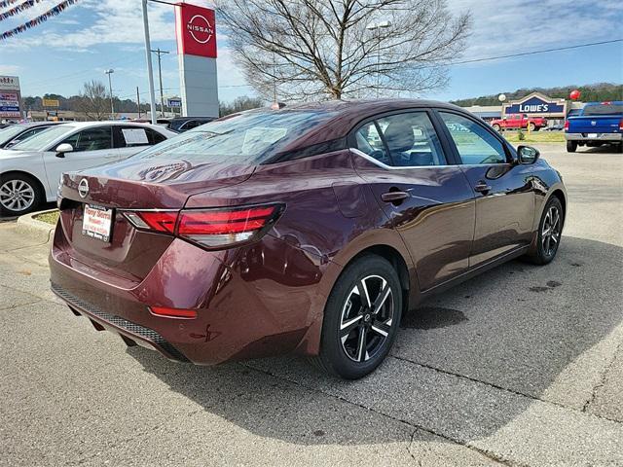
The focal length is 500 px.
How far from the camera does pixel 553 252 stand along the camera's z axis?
5.00m

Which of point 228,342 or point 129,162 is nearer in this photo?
point 228,342

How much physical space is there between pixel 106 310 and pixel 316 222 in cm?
114

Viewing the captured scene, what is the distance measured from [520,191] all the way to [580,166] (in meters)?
11.4

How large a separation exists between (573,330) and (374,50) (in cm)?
1132

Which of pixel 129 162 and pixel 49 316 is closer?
pixel 129 162

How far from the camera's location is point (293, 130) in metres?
2.84

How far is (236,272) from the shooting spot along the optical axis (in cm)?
217

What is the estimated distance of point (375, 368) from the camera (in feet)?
9.49

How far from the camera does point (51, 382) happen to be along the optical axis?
2844mm

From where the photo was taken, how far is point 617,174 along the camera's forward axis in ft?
38.9

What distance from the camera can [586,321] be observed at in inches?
140

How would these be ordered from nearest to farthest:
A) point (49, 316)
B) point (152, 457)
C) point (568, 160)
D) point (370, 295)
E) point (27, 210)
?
point (152, 457) < point (370, 295) < point (49, 316) < point (27, 210) < point (568, 160)

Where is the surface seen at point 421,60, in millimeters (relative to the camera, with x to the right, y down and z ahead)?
(2985, -4668, 13383)

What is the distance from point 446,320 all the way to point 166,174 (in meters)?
2.27

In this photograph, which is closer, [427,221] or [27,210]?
[427,221]

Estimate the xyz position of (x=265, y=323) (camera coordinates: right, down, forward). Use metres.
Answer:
(-0.22, 0.42, 2.31)

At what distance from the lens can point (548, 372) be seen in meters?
2.86

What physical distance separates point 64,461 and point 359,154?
2119 mm

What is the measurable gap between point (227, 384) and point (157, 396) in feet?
1.25

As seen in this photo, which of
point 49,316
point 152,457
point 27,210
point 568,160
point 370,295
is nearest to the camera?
point 152,457

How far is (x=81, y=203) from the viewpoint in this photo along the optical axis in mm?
2754

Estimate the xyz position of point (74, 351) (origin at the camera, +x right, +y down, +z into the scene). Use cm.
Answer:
(-155, 77, 324)
